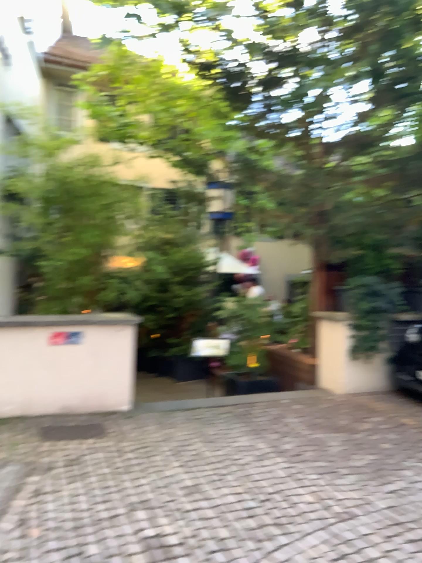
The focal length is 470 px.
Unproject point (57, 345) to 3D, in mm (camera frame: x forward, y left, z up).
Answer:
(4367, 1410, -644)

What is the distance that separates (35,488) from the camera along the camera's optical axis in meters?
2.92

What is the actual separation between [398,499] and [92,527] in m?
1.96

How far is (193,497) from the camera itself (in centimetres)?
296

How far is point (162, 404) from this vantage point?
477 cm

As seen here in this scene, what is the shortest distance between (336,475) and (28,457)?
7.26ft

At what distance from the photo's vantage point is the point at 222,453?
3.69m

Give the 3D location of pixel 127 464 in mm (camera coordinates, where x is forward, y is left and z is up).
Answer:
(3375, 589, -1344)

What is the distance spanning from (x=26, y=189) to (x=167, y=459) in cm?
294

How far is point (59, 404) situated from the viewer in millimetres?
4410

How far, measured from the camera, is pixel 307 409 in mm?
4902

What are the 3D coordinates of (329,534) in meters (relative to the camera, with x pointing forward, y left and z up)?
(2.66, -0.67, -1.46)

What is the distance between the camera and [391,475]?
3500 millimetres

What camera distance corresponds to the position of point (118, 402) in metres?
4.59

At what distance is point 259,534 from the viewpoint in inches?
103
